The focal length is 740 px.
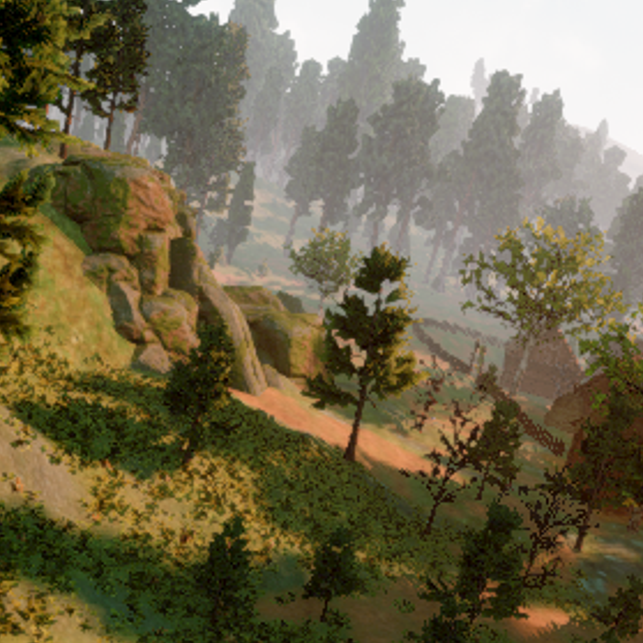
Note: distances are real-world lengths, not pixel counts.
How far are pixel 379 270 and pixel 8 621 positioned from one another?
2475 centimetres

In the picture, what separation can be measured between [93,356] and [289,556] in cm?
1637

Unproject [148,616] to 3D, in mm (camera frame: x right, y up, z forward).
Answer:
(-5352, -9134, 21583)

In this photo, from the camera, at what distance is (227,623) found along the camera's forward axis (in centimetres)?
2333

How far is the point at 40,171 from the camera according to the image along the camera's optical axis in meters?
41.5

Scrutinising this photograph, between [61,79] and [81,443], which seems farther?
[81,443]

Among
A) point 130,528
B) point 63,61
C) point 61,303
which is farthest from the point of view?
point 61,303

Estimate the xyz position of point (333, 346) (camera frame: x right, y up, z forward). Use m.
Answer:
(0.52, -1.55, 38.73)

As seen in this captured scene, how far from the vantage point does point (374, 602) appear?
28.7 meters

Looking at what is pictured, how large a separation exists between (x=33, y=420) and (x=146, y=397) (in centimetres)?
744

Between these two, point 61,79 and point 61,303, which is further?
point 61,303

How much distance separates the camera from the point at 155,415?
109ft

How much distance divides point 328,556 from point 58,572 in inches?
366

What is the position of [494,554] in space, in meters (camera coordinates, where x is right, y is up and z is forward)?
(6.11, -8.40, 25.59)

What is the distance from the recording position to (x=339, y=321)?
38402 mm

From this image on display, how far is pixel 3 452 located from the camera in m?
23.8

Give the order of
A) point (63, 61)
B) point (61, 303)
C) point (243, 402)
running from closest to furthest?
point (63, 61)
point (61, 303)
point (243, 402)

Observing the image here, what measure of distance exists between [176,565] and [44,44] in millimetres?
17678

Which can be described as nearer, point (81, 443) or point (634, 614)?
point (81, 443)

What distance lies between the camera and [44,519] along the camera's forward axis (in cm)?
2304

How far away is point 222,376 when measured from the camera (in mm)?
30569

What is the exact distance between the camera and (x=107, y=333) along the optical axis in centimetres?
3992

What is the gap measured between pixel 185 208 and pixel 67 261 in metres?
25.1
